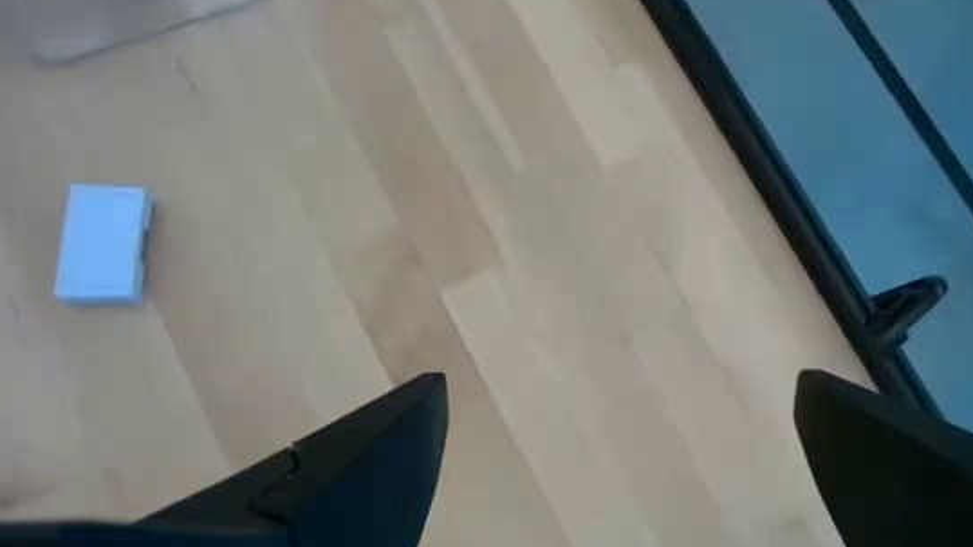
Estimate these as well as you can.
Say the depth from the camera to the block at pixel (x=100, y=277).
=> 30.5 cm
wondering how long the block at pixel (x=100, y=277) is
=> 6.6 cm
